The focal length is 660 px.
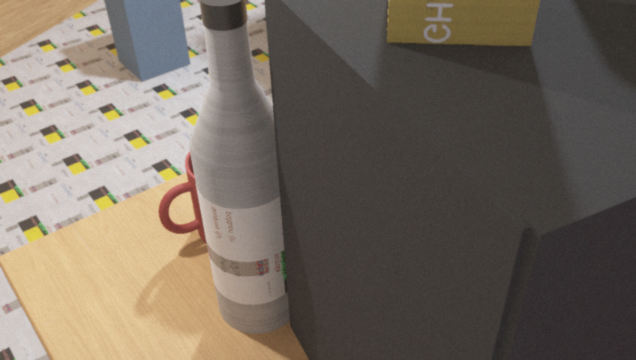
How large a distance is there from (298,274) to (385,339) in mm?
146

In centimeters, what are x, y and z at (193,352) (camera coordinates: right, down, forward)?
(-10.8, 15.0, 57.7)

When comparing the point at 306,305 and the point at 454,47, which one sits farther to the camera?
the point at 306,305

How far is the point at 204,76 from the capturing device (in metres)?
2.75

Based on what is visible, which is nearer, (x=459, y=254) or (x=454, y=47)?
(x=459, y=254)

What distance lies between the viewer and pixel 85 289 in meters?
0.64

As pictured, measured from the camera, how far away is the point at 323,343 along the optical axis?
20.00 inches

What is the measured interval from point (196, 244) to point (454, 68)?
0.43 metres

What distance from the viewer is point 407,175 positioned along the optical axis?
29.3 centimetres

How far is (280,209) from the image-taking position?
513mm

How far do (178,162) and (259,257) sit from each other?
1833 mm

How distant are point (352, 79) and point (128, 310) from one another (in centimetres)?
39.3

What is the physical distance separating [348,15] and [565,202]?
16.9 cm

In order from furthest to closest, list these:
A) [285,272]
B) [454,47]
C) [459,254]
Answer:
[285,272], [454,47], [459,254]

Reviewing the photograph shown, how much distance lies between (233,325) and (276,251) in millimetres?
102

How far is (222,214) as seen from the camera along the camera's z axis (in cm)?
50.2

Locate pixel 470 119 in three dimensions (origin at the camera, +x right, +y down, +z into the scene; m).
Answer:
(0.064, -0.025, 0.277)

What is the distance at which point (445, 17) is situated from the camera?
317 mm

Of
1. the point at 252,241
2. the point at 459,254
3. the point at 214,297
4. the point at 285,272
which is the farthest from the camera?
the point at 214,297

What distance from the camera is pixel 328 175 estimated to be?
1.263 feet

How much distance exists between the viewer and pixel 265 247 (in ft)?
1.72

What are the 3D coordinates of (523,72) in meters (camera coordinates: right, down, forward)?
(0.095, -0.050, 0.305)

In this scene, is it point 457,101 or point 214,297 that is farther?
point 214,297
